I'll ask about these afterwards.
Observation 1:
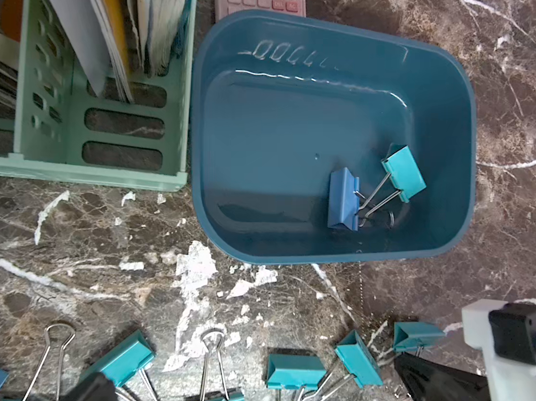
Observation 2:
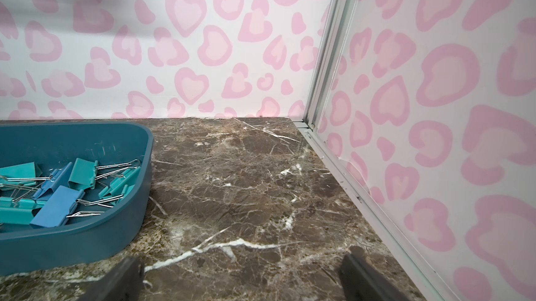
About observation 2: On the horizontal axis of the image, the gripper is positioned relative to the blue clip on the right.
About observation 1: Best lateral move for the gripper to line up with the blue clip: right.
